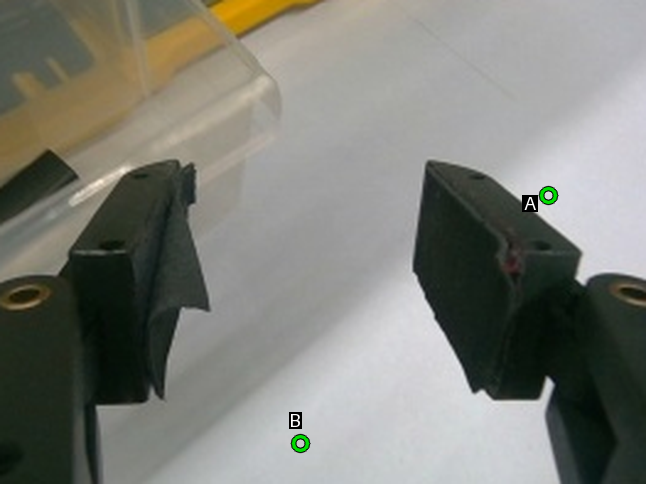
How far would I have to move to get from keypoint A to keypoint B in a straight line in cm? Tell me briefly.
Roughly 17.0 cm in a straight line.
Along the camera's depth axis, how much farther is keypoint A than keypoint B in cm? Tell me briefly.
By about 7.0 cm.
